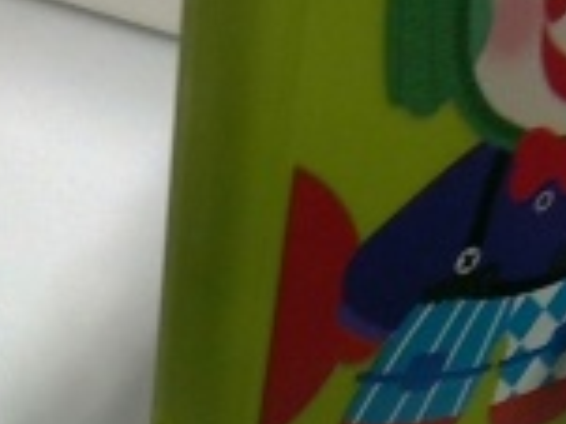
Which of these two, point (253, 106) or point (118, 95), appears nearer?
point (253, 106)

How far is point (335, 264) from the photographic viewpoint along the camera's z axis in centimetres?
8.4

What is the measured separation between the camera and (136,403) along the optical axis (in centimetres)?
21.2

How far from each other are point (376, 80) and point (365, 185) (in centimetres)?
1.0

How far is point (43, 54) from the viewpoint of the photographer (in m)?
0.316

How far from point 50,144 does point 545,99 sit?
0.219 metres

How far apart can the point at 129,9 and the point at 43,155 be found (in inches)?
2.95

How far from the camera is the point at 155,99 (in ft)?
0.982

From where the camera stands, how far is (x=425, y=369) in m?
0.096

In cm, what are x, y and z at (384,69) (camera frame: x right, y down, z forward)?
(0.9, -1.3, 7.9)

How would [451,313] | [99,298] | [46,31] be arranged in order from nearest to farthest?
[451,313], [99,298], [46,31]

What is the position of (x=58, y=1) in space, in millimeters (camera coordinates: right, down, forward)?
(-94, -86, 340)

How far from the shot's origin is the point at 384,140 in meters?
0.082

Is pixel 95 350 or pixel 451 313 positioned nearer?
pixel 451 313

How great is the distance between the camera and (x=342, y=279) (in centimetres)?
8.5

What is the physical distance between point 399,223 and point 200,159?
23 mm

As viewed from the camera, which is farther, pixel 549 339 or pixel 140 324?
pixel 140 324

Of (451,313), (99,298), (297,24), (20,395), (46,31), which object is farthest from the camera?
(46,31)

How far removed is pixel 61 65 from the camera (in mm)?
312

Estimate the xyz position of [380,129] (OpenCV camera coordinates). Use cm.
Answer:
(0.9, -0.8, 8.1)

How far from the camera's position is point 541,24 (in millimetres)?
87
